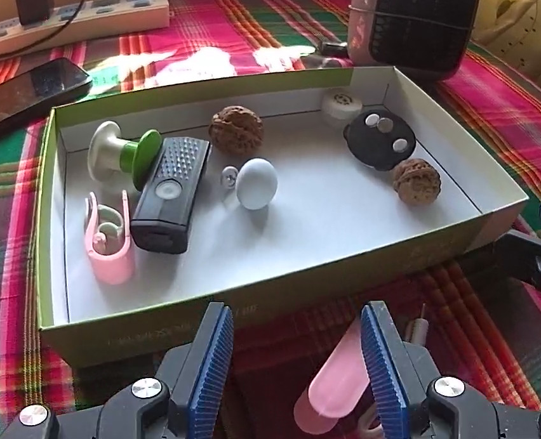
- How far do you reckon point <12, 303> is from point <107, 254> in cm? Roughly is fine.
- About 6 centimetres.
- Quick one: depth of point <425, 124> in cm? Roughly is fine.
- Approximately 25 centimetres.
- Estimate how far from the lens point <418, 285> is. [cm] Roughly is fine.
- The camera is 18 centimetres from point <418, 285>.
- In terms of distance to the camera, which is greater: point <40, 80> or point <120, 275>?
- Point <40, 80>, it's more distant.
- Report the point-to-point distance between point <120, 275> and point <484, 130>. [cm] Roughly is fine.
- Roughly 30 centimetres in a straight line.
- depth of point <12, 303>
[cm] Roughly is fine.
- Roughly 16 centimetres.
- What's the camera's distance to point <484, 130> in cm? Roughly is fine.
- It's about 30 centimetres away.
